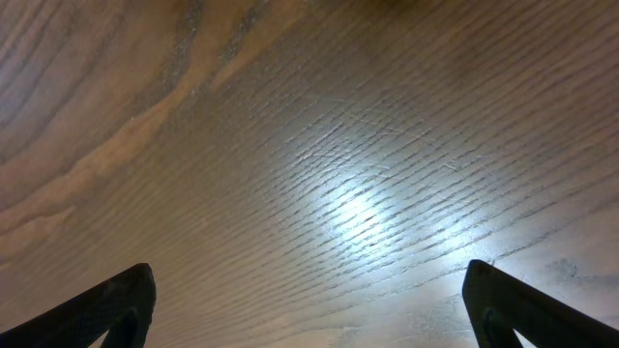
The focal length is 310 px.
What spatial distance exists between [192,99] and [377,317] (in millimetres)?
177

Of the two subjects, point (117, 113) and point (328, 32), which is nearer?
point (328, 32)

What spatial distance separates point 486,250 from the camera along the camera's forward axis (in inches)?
6.76

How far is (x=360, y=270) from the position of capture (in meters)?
0.193

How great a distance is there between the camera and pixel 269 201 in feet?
0.601

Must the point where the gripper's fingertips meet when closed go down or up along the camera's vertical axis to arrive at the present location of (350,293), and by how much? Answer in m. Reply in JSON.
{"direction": "down", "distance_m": 0.043}

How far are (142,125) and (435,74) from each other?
6.12 inches

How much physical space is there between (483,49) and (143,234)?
224 mm

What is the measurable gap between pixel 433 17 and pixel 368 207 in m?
0.096

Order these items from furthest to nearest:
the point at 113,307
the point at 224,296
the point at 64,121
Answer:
the point at 224,296
the point at 64,121
the point at 113,307

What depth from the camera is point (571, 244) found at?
16.1 cm

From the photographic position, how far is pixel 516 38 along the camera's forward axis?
0.417 ft

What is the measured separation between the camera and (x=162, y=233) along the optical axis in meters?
0.209

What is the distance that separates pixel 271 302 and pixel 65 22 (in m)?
0.203

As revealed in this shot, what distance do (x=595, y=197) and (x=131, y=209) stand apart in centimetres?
26.0

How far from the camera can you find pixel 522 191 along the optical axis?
154 mm

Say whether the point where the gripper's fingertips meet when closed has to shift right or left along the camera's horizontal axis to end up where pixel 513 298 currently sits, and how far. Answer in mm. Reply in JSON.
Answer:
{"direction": "right", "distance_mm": 49}

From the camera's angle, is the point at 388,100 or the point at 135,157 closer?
the point at 388,100

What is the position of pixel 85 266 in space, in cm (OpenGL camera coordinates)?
(-17.0, -7.2, -23.8)

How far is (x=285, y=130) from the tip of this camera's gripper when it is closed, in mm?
89

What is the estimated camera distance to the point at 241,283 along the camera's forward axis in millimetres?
217

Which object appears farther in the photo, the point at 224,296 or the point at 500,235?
the point at 224,296

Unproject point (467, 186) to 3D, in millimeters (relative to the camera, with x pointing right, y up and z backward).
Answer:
(81, -7, -158)

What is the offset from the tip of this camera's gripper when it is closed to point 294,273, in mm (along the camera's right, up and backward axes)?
(-8, -30, -109)

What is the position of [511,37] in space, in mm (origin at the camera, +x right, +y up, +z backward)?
(84, 56, -127)

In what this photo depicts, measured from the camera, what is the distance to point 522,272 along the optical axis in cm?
17.3

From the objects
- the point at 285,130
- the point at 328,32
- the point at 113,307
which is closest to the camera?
the point at 113,307
